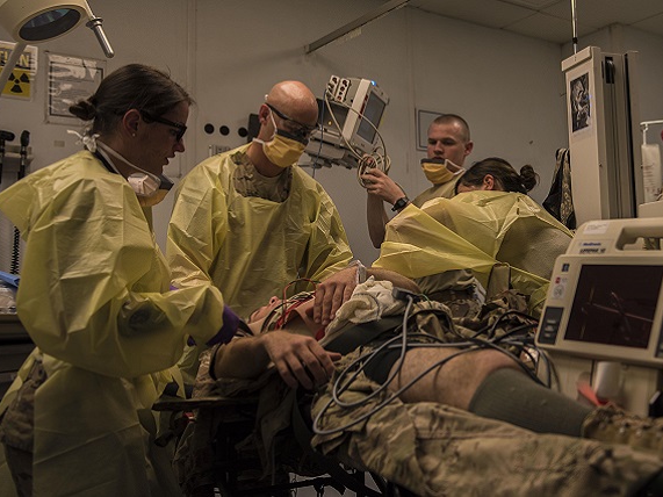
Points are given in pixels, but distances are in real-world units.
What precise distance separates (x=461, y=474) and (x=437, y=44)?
408 centimetres

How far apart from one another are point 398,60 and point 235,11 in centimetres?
114

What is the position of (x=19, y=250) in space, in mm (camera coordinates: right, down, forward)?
(-1454, 8, 3286)

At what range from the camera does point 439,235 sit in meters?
2.12

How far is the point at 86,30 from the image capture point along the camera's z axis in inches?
138

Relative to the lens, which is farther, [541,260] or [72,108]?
[541,260]

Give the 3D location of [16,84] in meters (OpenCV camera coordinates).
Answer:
(-1.49, -0.78, 3.33)

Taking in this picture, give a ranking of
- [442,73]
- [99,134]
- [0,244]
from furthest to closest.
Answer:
[442,73] → [0,244] → [99,134]

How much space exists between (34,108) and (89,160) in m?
1.94

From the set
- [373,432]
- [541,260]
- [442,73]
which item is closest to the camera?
[373,432]

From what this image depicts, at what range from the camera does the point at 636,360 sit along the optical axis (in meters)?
1.08

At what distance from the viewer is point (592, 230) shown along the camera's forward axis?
1321mm

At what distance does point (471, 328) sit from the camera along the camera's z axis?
1.72 meters

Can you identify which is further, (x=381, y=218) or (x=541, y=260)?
(x=381, y=218)

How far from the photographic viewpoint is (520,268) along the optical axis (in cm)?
228

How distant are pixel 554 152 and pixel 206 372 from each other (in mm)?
4032

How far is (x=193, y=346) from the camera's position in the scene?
221cm

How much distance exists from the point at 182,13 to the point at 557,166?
89.6 inches

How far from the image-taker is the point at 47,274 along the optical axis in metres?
1.48

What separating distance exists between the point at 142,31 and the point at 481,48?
2419 millimetres

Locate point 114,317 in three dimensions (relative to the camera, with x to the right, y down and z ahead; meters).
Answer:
(-0.46, 0.15, 1.49)

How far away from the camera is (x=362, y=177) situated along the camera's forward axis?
3.22 metres
